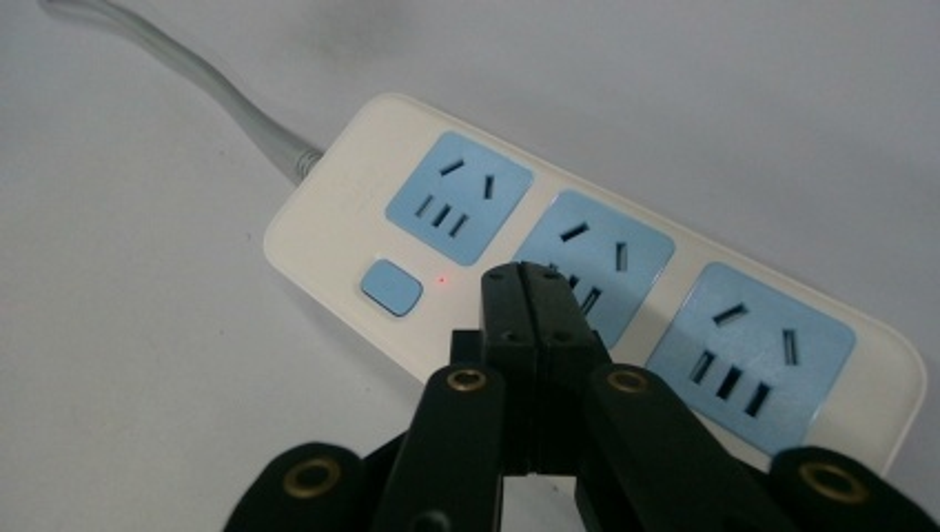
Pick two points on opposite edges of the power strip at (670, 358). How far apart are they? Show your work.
Physical span ≈ 16.4 cm
Endpoints: (302, 184), (889, 462)
Span in the image = √((889 - 302)² + (462 - 184)²) = 650 px
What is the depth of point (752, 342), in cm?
10.9
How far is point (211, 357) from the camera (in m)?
0.174
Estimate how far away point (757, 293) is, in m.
0.112
